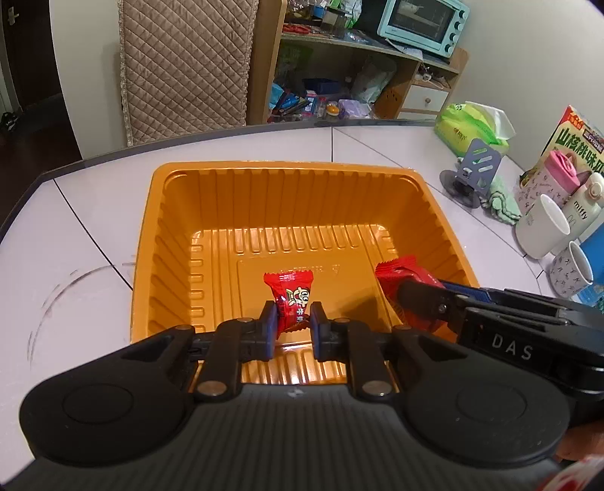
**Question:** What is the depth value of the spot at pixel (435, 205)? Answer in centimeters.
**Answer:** The camera is 26.6 cm from the spot at pixel (435, 205).

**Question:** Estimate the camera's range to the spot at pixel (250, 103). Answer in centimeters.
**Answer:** Its depth is about 90.1 cm.

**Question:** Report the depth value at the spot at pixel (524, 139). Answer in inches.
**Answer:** 32.0 in or so.

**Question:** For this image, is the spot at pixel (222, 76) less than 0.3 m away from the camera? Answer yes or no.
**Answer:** No

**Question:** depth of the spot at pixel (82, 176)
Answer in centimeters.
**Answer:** The camera is 28.6 cm from the spot at pixel (82, 176).

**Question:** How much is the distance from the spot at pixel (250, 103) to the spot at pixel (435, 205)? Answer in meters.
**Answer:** Roughly 0.830 m in a straight line.

